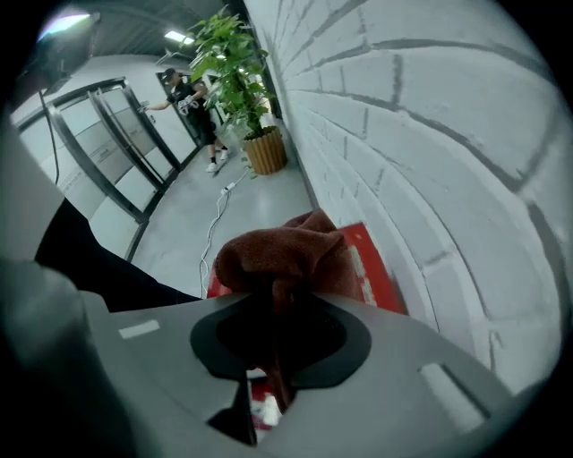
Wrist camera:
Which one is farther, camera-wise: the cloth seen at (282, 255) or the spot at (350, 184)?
spot at (350, 184)

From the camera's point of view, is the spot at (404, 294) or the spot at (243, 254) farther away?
spot at (404, 294)

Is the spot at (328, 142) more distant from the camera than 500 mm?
no

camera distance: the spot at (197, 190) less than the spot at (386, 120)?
no

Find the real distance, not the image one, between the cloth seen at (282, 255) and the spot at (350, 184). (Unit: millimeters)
239

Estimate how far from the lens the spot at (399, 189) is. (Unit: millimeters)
120

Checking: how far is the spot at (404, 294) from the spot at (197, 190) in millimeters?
2034

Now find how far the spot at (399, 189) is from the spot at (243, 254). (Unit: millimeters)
168

